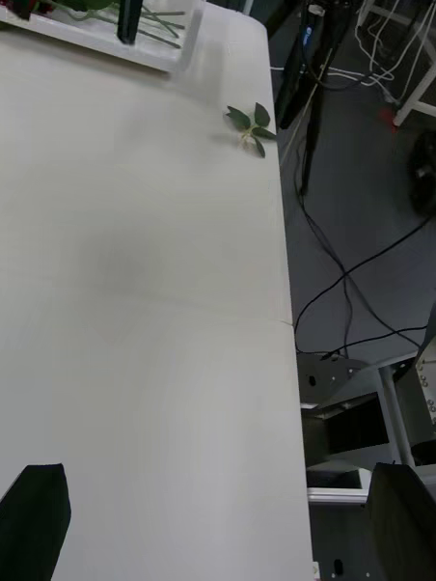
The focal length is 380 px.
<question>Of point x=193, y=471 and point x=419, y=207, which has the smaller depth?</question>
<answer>point x=193, y=471</answer>
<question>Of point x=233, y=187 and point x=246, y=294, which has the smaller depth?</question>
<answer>point x=246, y=294</answer>
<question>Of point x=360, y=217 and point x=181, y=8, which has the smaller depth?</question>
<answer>point x=181, y=8</answer>
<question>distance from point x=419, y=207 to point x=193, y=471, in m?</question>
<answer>roughly 2.072 m</answer>
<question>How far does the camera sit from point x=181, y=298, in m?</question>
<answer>roughly 0.430 m</answer>
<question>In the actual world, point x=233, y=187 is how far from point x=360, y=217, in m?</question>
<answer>roughly 1.471 m</answer>
